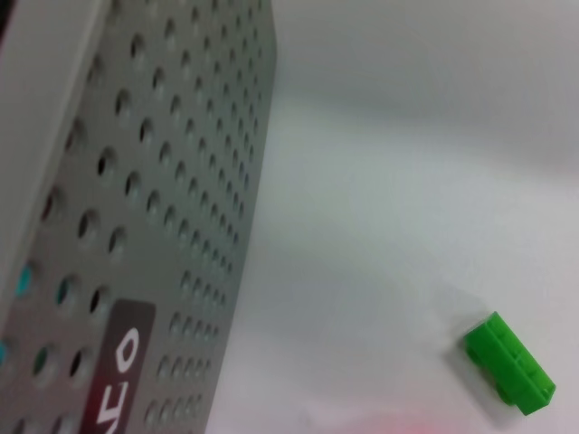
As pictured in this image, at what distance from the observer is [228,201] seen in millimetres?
163

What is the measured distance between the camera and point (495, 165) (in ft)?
0.707

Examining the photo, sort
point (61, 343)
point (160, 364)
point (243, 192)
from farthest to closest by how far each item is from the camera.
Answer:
point (243, 192) → point (160, 364) → point (61, 343)

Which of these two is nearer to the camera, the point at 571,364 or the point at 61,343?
the point at 61,343

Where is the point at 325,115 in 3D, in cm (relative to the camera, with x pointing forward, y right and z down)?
(22.8, 1.7, -4.4)

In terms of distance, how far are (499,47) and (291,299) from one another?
13.4cm

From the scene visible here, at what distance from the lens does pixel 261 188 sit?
22.3 centimetres

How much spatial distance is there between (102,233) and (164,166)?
0.084ft

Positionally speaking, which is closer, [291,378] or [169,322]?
[169,322]

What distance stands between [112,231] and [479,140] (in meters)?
0.169

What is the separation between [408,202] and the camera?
215 millimetres

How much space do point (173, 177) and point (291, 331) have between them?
0.353 feet

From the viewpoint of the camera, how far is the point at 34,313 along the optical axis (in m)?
0.073

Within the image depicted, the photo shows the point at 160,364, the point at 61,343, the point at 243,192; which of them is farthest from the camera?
the point at 243,192

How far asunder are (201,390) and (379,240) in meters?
0.088

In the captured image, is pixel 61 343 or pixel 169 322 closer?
pixel 61 343

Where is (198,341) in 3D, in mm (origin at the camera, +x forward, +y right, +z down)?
(155, -24, 34)

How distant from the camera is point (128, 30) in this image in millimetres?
84

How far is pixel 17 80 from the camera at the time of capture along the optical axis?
0.062m

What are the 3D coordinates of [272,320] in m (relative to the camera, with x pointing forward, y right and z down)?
(0.209, -0.004, 0.038)

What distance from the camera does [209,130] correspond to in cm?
13.6

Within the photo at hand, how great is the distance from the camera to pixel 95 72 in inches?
3.02
